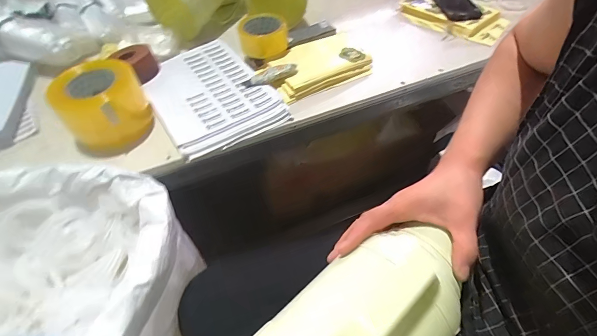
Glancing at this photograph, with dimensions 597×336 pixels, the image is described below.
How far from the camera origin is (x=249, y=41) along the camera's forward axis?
2.139ft

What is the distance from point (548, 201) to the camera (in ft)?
0.795

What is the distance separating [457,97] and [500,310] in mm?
651

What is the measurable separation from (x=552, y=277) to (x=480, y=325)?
11.7 cm

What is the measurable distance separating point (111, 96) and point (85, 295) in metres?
0.329

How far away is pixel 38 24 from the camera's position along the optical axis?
75.8 centimetres

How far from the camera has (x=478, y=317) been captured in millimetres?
332

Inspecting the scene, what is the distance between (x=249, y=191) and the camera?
913mm

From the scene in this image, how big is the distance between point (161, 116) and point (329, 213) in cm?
58.2

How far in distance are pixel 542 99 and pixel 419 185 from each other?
136mm

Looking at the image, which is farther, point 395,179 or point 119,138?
point 395,179

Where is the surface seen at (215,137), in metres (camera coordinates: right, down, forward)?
(-0.143, -0.054, 0.571)

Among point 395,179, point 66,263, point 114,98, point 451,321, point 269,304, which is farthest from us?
point 395,179

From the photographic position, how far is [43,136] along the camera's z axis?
63.5cm

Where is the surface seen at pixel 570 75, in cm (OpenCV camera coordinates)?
(18.9, -6.4, 22.8)

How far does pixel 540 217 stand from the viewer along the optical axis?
0.807 ft

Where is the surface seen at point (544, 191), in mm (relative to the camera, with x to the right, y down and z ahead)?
(184, 18, 246)

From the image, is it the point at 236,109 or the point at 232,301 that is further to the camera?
the point at 236,109

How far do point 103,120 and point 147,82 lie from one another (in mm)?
127

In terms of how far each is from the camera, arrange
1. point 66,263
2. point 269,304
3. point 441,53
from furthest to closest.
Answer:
1. point 441,53
2. point 269,304
3. point 66,263

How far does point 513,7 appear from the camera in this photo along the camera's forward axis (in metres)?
0.812

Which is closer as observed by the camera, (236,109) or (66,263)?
(66,263)

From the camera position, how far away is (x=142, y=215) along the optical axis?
0.424m
